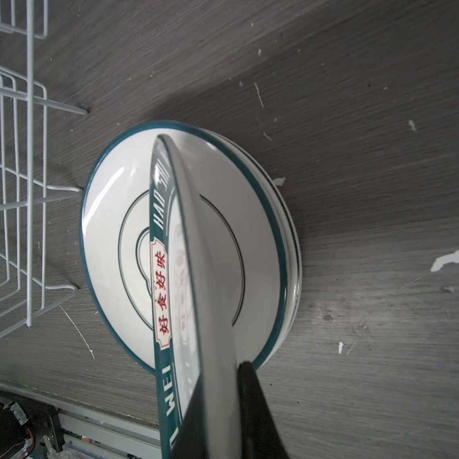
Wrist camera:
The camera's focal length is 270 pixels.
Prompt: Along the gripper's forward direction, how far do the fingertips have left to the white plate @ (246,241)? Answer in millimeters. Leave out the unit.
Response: 72

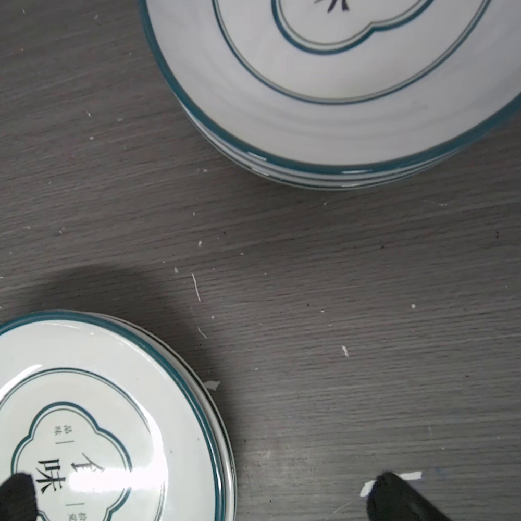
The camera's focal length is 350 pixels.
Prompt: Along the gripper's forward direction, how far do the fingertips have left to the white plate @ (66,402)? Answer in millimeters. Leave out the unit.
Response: 85

